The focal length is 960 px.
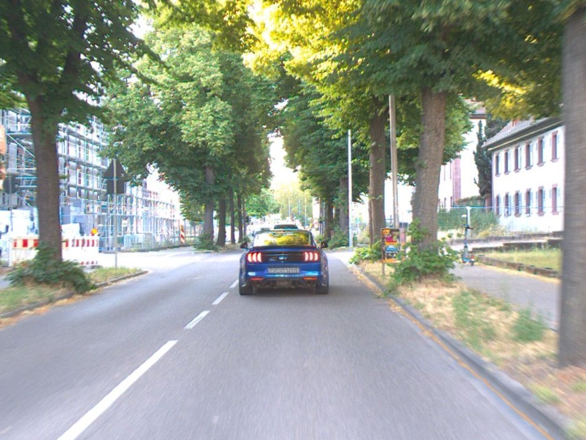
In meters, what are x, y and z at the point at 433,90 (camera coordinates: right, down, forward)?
(2.84, -2.49, 19.28)

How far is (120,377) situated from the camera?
994 centimetres

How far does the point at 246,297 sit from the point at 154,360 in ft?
29.0

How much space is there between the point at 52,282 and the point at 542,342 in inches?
535

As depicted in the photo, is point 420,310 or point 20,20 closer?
point 420,310

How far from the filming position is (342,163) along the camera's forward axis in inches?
2167

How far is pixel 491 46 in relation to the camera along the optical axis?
62.6 feet

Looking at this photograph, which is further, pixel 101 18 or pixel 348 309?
pixel 101 18

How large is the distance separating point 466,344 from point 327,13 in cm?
1935

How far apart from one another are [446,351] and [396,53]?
769 centimetres

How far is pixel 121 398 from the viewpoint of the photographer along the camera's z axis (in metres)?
8.79

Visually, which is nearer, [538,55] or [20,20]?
[538,55]

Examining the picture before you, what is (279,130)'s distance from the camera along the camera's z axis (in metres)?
68.7

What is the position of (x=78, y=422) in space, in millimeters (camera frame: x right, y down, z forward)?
(-1712, 1542, 7738)

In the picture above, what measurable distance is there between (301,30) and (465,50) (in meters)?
13.2

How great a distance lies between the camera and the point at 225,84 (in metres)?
59.3

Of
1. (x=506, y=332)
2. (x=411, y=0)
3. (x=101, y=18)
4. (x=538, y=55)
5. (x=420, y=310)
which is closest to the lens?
(x=506, y=332)

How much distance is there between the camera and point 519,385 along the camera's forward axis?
8756 mm

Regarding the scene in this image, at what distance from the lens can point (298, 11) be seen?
2589 centimetres

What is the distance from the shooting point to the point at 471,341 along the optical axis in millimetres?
11455

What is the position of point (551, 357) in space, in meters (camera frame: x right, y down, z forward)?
(2.61, 1.32, 9.57)

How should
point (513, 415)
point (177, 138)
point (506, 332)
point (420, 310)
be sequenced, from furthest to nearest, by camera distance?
1. point (177, 138)
2. point (420, 310)
3. point (506, 332)
4. point (513, 415)

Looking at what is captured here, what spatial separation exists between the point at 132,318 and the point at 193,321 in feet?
5.50
